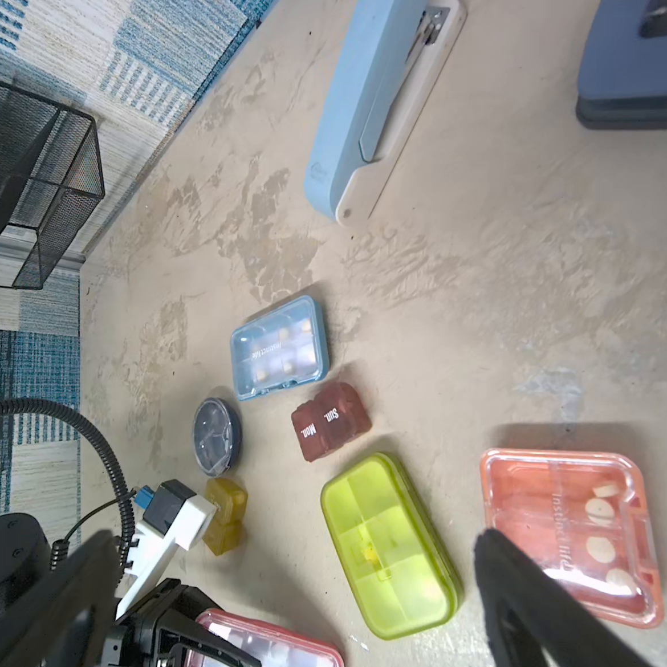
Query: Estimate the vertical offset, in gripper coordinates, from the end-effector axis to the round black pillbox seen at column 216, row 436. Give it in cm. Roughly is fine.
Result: down by 17
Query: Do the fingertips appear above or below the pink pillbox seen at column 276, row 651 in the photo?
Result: above
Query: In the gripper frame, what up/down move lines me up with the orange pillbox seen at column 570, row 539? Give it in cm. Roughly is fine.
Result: down by 8
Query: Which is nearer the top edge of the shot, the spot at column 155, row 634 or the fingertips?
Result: the fingertips
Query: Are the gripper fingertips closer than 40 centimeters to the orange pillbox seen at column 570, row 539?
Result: yep
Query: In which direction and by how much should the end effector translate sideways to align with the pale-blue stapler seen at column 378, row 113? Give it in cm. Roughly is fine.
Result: right by 5
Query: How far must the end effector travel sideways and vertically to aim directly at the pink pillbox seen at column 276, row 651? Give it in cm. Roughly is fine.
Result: left by 2, down by 25
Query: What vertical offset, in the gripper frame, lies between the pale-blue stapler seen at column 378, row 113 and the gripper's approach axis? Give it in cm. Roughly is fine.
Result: up by 10
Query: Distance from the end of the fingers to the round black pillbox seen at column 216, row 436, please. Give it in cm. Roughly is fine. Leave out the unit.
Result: 31
